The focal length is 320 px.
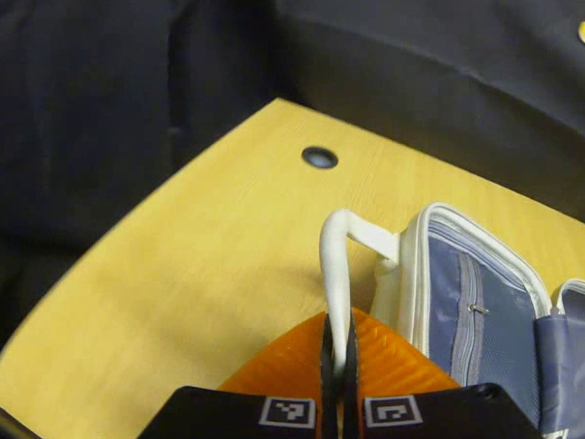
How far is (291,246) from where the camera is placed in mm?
289

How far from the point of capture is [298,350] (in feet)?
0.36

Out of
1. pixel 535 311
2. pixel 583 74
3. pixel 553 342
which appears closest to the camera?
pixel 553 342

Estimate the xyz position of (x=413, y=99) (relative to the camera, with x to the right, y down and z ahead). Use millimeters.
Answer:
(189, -216, 424)

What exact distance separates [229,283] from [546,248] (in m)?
0.47

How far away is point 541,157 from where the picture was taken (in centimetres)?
39.2

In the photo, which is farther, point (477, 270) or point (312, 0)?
point (312, 0)

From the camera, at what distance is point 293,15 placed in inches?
15.19

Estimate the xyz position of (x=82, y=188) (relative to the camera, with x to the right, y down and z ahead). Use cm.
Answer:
(-44.7, -5.6, 53.4)

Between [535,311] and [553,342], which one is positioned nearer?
[553,342]

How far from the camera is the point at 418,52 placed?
362 mm

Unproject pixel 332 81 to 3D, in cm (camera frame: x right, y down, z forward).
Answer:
(6.0, -25.8, 45.7)

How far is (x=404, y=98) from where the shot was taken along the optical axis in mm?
428

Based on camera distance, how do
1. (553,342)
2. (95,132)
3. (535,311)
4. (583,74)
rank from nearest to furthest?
(553,342) < (535,311) < (583,74) < (95,132)

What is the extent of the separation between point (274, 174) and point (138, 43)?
0.38m

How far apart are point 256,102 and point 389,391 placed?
22.22 inches

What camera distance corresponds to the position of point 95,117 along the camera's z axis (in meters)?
0.45

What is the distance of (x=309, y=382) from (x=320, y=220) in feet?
0.80

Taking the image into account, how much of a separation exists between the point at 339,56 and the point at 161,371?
1.659 ft

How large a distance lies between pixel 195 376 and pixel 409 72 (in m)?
0.50

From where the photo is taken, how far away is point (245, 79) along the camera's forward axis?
514 mm

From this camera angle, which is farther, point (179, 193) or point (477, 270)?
point (179, 193)

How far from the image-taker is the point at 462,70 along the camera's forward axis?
0.35m
